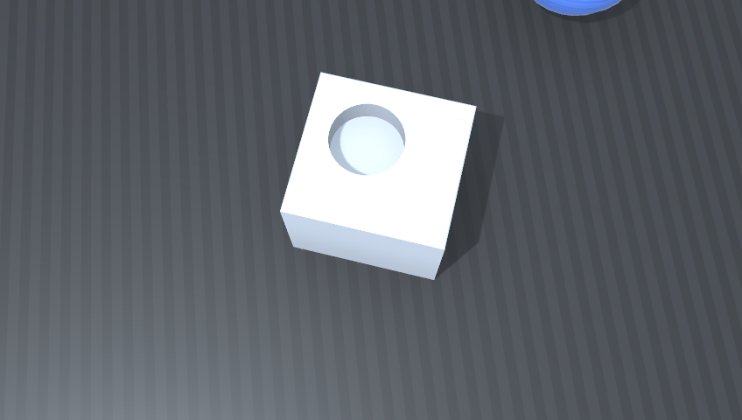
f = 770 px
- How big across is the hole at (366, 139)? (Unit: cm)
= 3.2
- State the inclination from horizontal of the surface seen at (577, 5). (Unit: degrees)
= 86
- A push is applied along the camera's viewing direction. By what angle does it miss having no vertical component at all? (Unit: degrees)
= 72
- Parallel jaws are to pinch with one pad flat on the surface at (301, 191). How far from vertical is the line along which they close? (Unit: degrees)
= 0
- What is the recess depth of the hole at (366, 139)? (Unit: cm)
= 1.2
